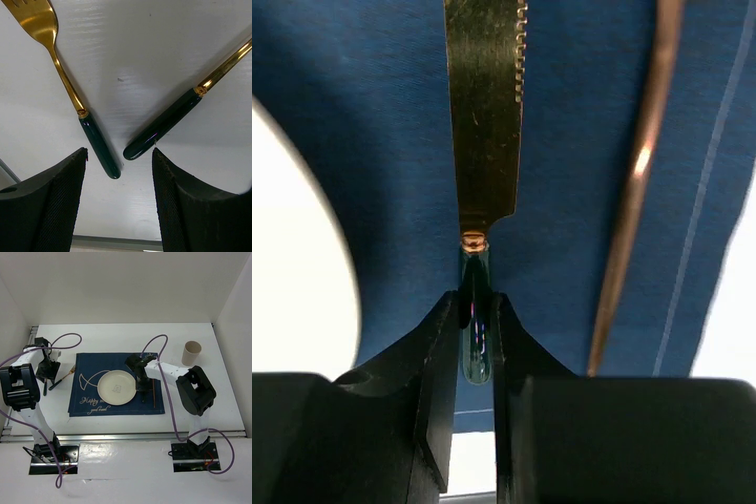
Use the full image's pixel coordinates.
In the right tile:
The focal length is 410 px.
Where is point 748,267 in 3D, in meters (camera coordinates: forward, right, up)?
(0.169, 0.099, -0.006)

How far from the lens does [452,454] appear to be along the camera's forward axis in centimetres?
23.9

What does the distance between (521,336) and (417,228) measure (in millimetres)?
59

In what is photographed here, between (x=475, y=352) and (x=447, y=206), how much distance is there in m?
0.06

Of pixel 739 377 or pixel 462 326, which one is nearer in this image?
pixel 462 326

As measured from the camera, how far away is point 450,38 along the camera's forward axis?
0.287 ft

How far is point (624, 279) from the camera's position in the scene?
16.2 centimetres

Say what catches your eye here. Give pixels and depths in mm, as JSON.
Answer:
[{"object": "gold serrated knife", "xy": [484, 116], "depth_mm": 99}, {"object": "placemat", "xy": [567, 209], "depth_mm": 141}]

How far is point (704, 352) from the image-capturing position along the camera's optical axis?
0.20 meters

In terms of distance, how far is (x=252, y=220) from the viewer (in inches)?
4.82

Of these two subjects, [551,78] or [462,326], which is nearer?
[551,78]

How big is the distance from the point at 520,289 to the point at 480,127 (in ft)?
0.25

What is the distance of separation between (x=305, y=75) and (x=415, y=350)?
0.08 meters

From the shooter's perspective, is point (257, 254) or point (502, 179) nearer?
point (502, 179)

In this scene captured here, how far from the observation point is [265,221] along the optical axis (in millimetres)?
121

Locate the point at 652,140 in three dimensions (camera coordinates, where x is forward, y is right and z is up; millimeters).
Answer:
(125, 45, 34)

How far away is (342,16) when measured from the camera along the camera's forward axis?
100 mm

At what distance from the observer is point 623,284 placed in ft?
0.54
